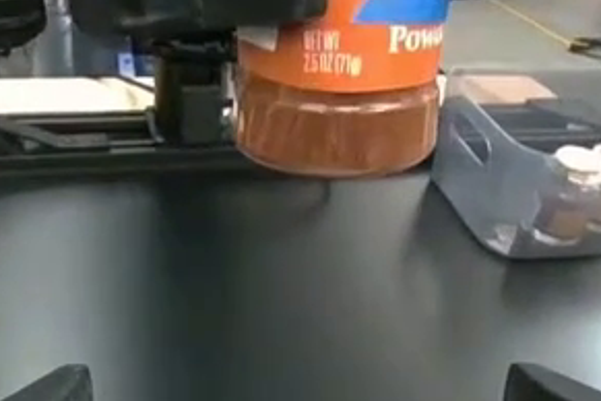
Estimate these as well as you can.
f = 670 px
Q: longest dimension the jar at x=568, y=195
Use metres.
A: 0.067 m
